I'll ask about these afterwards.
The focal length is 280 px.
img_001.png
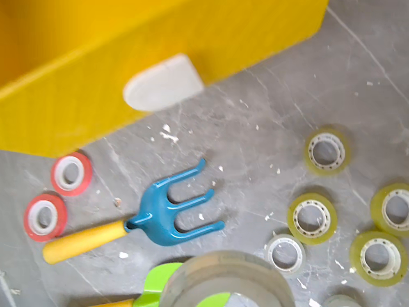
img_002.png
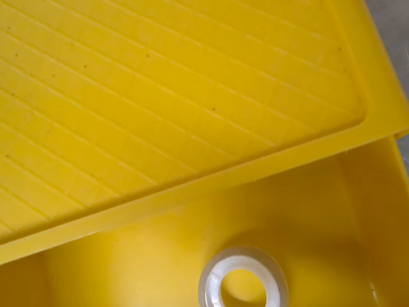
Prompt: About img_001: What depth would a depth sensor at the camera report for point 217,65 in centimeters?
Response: Looks like 15.1 centimeters.

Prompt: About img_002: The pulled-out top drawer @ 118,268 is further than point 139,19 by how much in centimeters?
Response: About 5.3 centimeters.

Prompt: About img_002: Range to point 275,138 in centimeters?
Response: About 8.9 centimeters from the camera.

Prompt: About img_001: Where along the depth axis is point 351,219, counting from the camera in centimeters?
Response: I'd say 27.5 centimeters.

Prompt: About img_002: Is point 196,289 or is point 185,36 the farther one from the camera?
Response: I think point 196,289.

